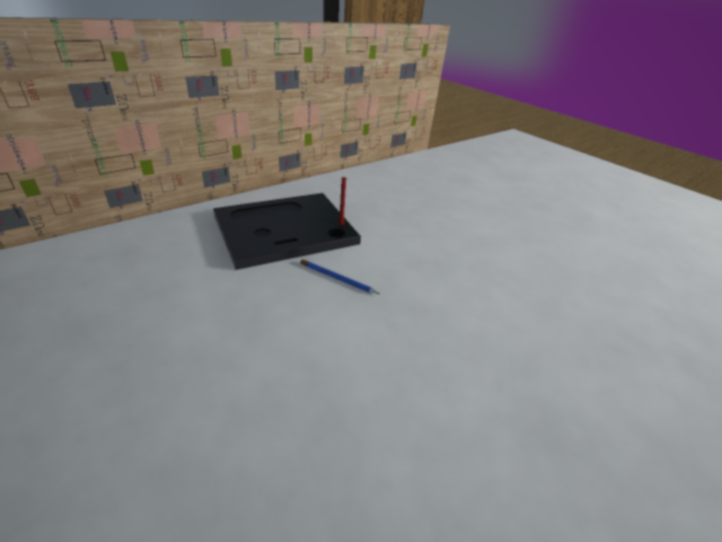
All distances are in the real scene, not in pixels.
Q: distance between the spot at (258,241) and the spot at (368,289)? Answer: around 0.145 m
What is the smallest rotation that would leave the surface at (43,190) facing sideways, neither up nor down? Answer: around 0 deg
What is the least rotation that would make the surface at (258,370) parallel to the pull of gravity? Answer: around 90 deg
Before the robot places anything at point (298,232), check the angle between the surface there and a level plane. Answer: around 0 deg
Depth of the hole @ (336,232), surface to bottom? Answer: around 0.010 m
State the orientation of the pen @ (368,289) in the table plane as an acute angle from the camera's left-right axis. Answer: around 29 deg
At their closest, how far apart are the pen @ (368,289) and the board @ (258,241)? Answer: around 0.012 m
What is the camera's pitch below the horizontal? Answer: around 37 deg
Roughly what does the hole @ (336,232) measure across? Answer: around 0.022 m
